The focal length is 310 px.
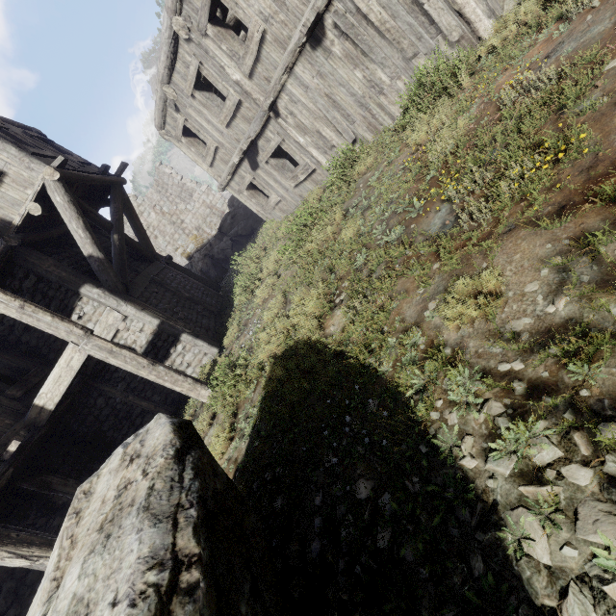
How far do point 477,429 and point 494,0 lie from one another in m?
7.34

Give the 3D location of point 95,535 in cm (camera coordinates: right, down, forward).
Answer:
(-111, 120, 162)

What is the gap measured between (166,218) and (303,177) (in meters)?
16.9

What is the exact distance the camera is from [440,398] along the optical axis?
2514 mm

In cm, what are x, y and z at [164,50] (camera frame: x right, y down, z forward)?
(-386, -691, 827)

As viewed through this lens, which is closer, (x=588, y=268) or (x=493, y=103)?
(x=588, y=268)

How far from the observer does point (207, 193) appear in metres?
24.4

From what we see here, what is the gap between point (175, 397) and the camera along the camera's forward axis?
391 inches

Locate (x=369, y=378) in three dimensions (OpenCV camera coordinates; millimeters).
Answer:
(641, 742, 3232)

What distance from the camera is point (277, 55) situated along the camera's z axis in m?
7.09

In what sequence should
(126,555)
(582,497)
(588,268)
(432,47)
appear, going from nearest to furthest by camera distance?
(126,555), (582,497), (588,268), (432,47)

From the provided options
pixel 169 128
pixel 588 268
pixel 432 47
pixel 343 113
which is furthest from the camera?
pixel 169 128

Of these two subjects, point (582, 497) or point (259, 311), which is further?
point (259, 311)

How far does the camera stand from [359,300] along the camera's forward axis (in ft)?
13.7

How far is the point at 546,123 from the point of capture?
321 centimetres

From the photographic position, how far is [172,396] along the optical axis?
9.88 metres

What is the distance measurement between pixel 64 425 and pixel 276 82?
37.5ft

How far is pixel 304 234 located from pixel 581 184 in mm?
5565

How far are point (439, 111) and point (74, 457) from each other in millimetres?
12688

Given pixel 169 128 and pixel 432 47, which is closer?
pixel 432 47

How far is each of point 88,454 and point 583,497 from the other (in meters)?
11.9

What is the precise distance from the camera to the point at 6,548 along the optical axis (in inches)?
196

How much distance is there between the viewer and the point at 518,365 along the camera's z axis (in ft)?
7.06
